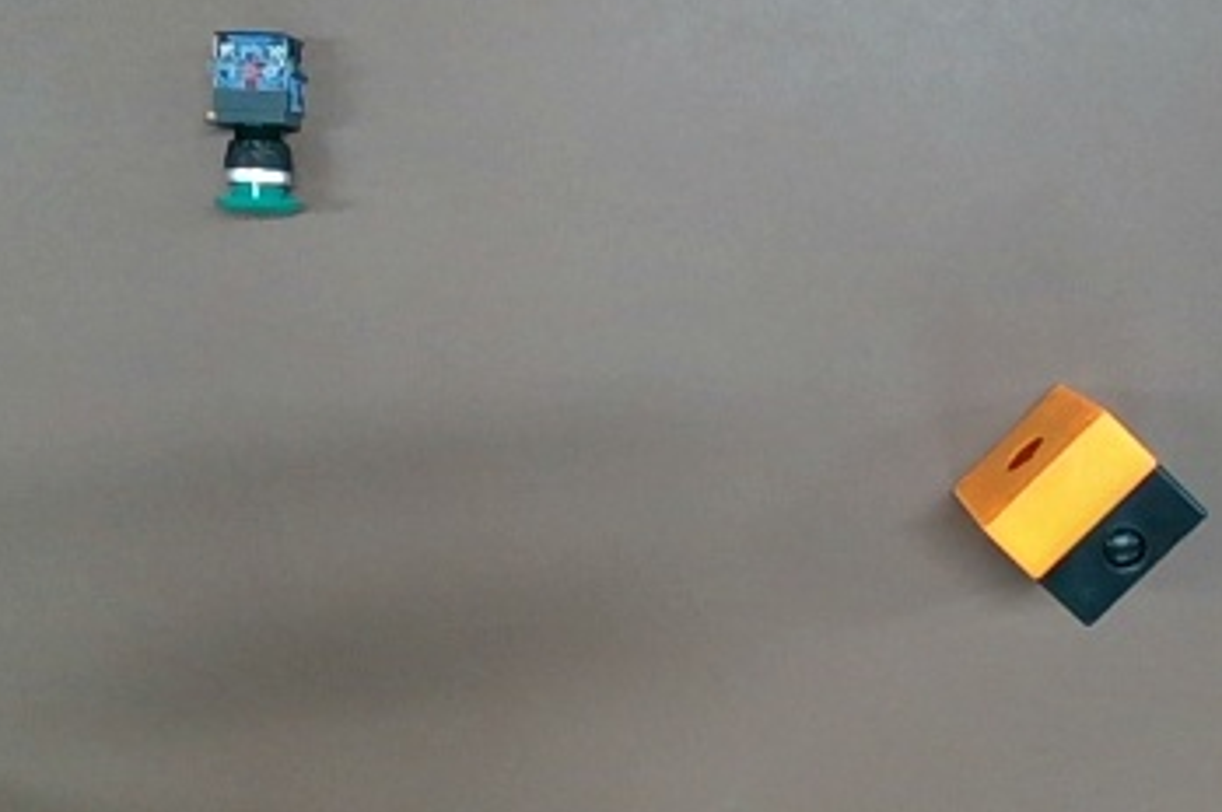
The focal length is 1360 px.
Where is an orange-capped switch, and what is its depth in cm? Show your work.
Location: (1076, 498)
Endpoints: (1009, 433), (1145, 569)
Size in pixels = √((1145 − 1009)² + (569 − 433)²) = 192 px
Actual size ≈ 8.7 cm
Depth = focal length × actual size ÷ size in pixels = 1360 × 8.7 ÷ 192 = 61.6 cm
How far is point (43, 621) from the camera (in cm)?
67.6
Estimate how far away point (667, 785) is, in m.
0.685
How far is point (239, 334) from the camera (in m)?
0.646
